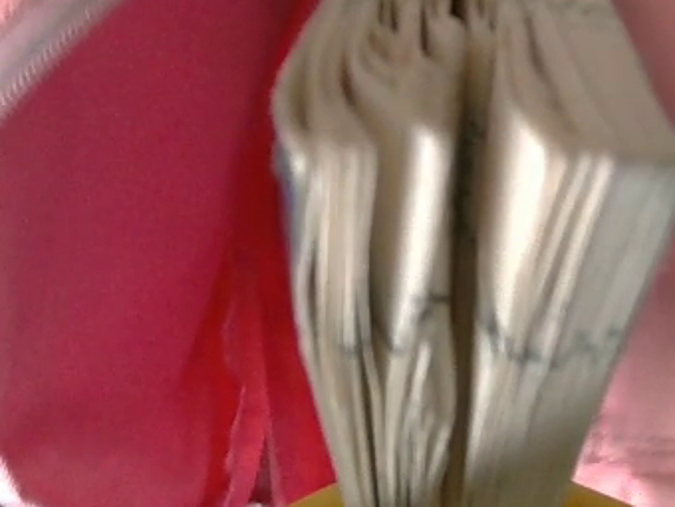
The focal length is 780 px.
how far is it pixel (576, 251) to pixel (580, 40)
(in mm)
=> 18 mm
Compute the depth of pixel (576, 251) in camera coordinates.
(A) 100 mm
(B) 379 mm
(C) 51 mm
(D) 194 mm
=> (C)
Depth reading at pixel (660, 205)?
(A) 103 mm
(B) 50 mm
(C) 24 mm
=> (B)
So how far away from us is pixel (467, 418) in this picture?
(A) 57 mm
(B) 102 mm
=> (A)
i need the depth for pixel (495, 490)
(A) 57 mm
(B) 104 mm
=> (A)
